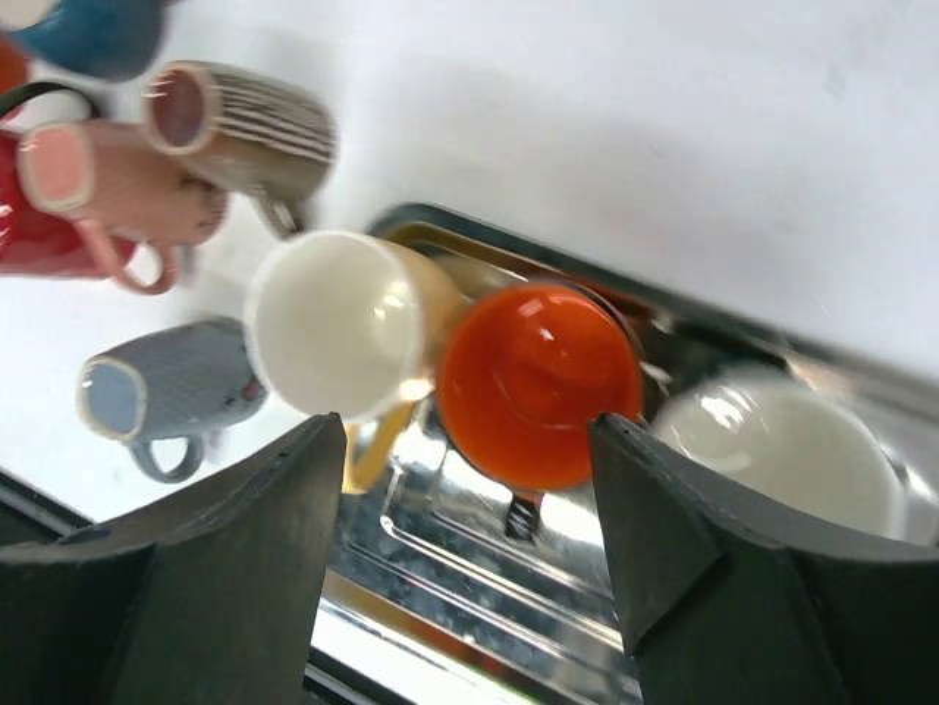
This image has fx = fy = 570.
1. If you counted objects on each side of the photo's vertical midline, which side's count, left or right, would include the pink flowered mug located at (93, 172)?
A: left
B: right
A: left
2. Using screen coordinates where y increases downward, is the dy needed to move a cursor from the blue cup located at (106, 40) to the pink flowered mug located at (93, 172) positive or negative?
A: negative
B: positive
B: positive
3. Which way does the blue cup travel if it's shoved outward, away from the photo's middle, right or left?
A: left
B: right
A: left
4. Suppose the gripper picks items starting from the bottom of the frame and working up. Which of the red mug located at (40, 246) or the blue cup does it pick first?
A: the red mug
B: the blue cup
A: the red mug
